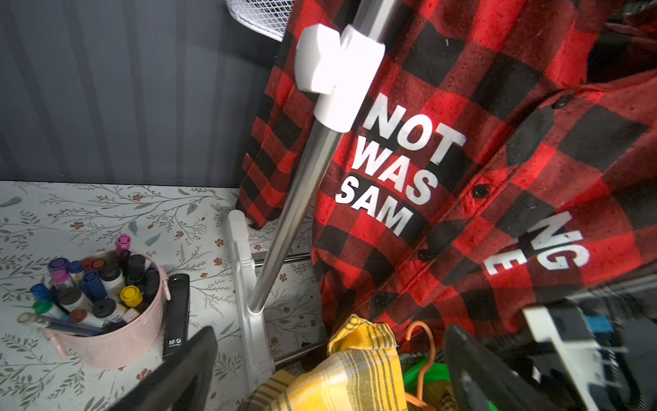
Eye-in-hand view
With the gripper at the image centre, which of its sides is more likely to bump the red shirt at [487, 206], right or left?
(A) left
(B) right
B
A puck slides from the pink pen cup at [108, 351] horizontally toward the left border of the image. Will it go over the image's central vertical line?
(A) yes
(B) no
B
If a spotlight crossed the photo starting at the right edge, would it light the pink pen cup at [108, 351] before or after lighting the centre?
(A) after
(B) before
A
